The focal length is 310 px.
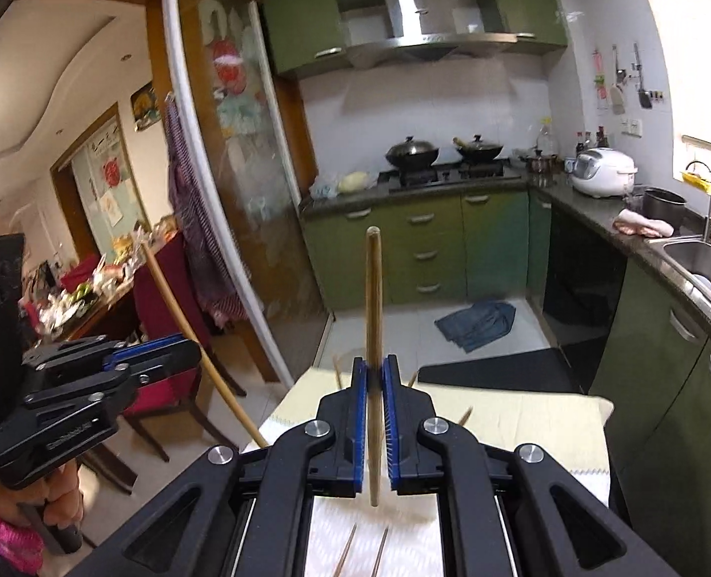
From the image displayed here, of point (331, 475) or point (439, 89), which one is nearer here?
point (331, 475)

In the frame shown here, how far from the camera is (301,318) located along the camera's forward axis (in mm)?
1608

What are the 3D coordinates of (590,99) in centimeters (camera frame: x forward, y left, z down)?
(112.3, -132.4, -110.1)

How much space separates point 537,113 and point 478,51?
0.64 metres

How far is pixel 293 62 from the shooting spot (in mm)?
1370

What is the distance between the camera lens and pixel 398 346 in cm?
173.6

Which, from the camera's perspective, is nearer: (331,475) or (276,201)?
(331,475)

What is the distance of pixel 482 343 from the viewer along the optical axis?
5.175 ft

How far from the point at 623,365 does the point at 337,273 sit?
156.4cm

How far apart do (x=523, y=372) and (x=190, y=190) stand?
170.3cm

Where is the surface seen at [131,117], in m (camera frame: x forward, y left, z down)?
(1.915, 2.046, -1.548)

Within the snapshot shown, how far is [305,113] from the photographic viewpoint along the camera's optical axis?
1866 millimetres

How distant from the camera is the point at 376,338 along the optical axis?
0.11 m

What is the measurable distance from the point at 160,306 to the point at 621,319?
5.283 feet

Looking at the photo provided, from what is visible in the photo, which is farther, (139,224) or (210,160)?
(139,224)

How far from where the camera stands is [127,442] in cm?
136.5

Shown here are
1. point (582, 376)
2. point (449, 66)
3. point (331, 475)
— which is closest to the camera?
point (331, 475)

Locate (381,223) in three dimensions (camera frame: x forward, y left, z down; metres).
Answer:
(1.655, -0.140, -0.356)

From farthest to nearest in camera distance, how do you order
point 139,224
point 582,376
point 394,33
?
point 139,224 > point 394,33 > point 582,376

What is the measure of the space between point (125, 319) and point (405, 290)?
6.273 feet

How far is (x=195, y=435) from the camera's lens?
139.2 centimetres

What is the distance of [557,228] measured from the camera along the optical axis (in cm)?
115.6

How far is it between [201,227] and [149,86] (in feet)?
6.34
